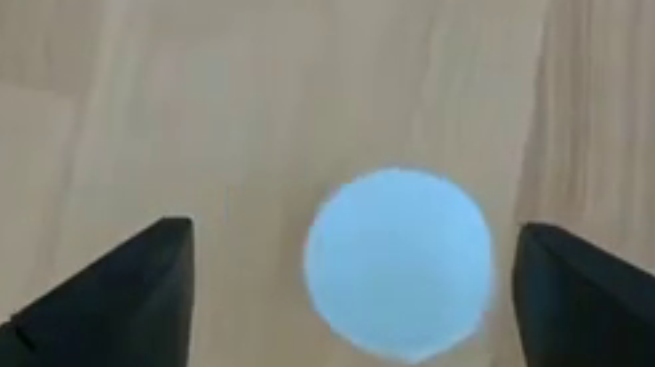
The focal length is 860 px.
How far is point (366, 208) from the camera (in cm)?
12.3
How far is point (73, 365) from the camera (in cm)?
6.8
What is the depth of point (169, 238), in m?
0.099
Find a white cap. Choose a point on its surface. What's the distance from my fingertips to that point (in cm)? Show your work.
Where the fingertips would meet: pixel (359, 267), depth ~ 11.0 cm
White cap: pixel (398, 238), depth ~ 12.2 cm
Forward = object depth - fingertip depth = 12.2 - 11.0 = 1.2 cm
Right of the fingertips ~ 0.7 cm
Down from the fingertips ~ -0.2 cm
Total distance = sqrt(forward**2 + right**2 + down**2) = sqrt(1.2**2 + 0.7**2 + (-0.2)**2) = 1.4 cm
